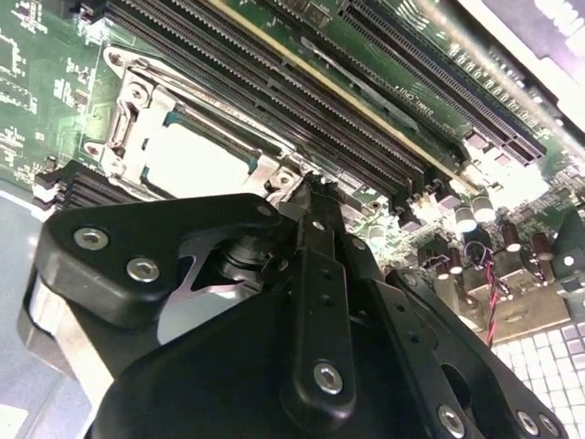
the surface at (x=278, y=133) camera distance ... 15.0 cm.
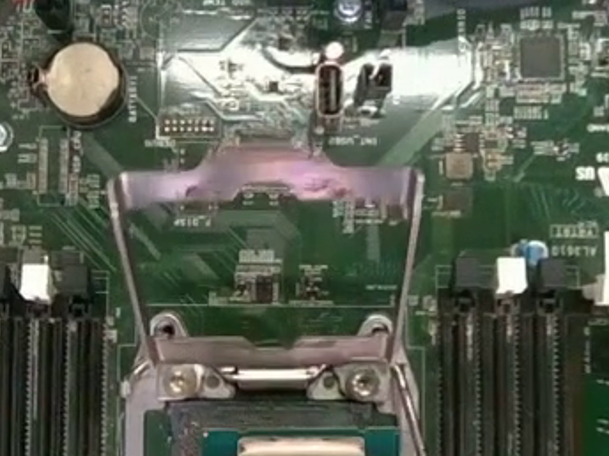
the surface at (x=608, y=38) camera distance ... 19.6 cm.
